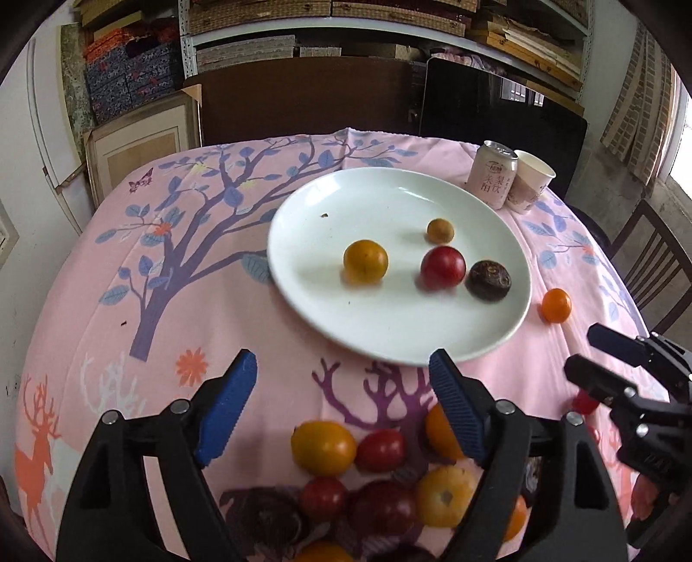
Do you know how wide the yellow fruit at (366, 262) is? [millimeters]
I'd estimate 38mm.
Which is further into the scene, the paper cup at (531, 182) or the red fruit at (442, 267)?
the paper cup
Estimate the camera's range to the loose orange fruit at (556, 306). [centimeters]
It's about 20.6cm away.
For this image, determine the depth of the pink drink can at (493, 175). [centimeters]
Its depth is about 29.6cm.
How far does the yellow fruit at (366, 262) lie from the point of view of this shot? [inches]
It's 8.5in away.
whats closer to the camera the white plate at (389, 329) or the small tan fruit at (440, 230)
Closer: the white plate
